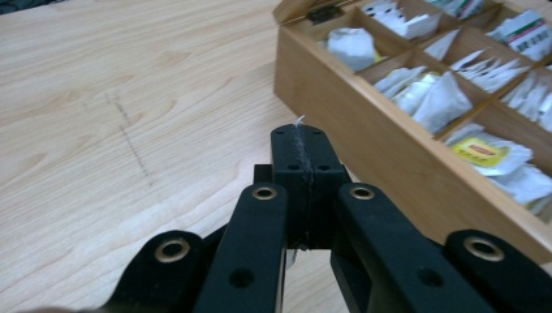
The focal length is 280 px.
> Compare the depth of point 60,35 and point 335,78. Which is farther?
point 60,35
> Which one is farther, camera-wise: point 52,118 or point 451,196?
point 52,118
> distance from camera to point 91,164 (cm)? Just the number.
23.0
